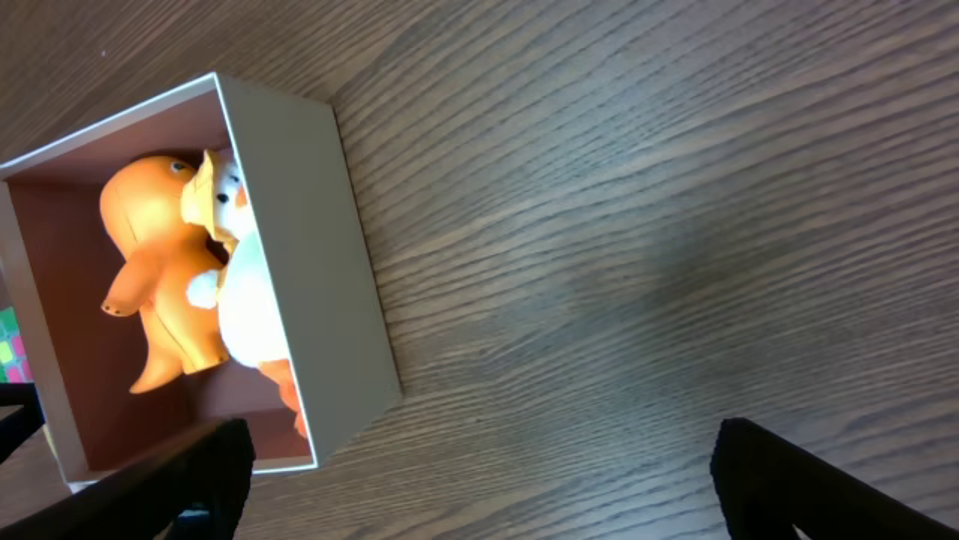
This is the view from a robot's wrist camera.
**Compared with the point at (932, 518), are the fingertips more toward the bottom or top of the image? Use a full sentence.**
The fingertips are closer to the top edge than the point at (932, 518).

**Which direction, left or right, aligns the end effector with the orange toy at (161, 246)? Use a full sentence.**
For alignment with the orange toy at (161, 246), the direction of travel is left.

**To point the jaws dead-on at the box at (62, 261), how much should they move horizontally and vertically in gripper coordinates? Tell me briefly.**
It's 26.5 cm to the left and 5.3 cm down.

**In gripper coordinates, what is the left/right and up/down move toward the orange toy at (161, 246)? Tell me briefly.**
Go 19.2 cm to the left and 3.8 cm down.

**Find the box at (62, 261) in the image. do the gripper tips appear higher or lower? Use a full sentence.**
In the image, the gripper tips appear lower than the box at (62, 261).

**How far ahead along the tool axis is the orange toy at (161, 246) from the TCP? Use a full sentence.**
Moving straight along its axis, the tool tip reaches the level of the orange toy at (161, 246) after 19.8 cm.

